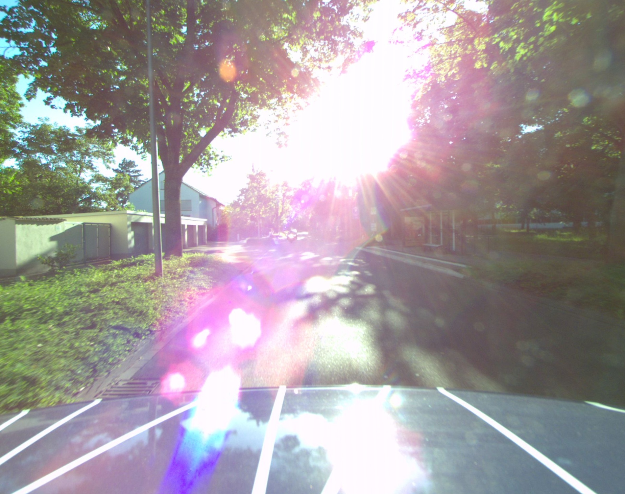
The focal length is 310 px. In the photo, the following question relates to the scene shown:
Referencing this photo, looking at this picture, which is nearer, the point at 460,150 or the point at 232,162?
the point at 232,162

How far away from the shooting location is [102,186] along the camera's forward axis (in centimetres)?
2450

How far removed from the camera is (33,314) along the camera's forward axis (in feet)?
12.3

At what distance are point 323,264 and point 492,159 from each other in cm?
1357

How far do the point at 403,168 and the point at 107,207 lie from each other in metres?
24.3

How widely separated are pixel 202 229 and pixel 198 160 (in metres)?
21.0

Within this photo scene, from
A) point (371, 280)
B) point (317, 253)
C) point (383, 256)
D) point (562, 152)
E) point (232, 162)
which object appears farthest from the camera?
point (317, 253)

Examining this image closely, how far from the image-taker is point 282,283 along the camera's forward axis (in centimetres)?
946

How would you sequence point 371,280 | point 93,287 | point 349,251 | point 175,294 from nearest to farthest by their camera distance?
point 93,287 → point 175,294 → point 371,280 → point 349,251

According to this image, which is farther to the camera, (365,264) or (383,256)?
(383,256)

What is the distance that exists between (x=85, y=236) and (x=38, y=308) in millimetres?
11079

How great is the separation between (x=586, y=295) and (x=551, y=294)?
616 millimetres

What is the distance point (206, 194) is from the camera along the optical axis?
4282 centimetres

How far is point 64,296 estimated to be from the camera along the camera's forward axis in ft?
15.6

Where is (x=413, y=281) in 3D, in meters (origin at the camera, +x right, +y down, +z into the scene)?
(3.26, 1.11, 10.59)

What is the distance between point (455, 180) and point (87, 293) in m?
22.7

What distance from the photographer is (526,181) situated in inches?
475

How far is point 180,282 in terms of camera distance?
679cm

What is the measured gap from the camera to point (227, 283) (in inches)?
359

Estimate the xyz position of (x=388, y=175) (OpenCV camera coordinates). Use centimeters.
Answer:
(592, -573, 2490)

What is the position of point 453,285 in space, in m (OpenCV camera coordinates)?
(4.22, 1.15, 9.90)

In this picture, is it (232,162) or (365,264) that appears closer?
(232,162)

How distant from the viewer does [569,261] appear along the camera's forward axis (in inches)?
520
